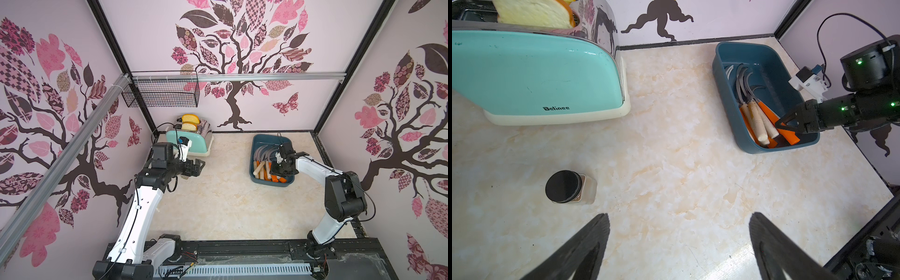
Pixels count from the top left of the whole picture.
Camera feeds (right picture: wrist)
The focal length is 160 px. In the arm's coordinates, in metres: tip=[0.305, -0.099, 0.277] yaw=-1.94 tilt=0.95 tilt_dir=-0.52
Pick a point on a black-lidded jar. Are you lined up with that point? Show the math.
Black-lidded jar: pixel (564, 186)
Spot straight below the gripper: (652, 218)
Error right in the image ≈ -0.133 m
Error up in the image ≈ 0.040 m
Image right, in the arm's axes = (cos(yaw), sin(yaw)) = (cos(-1.94), sin(-1.94)) = (-0.361, -0.933)
Image up, in the arm's axes = (-sin(yaw), cos(yaw)) = (0.933, -0.361)
Move = error right × image right + error up × image up = -0.133 × (-0.361, -0.933) + 0.040 × (0.933, -0.361) = (0.085, 0.110) m
Goal = tip + move = (0.305, -0.099) + (0.085, 0.110) = (0.390, 0.011) m
Distance to move = √(0.085² + 0.110²) = 0.139 m
Lined up (within 0.02 m)? 0.139 ≥ 0.02, so no
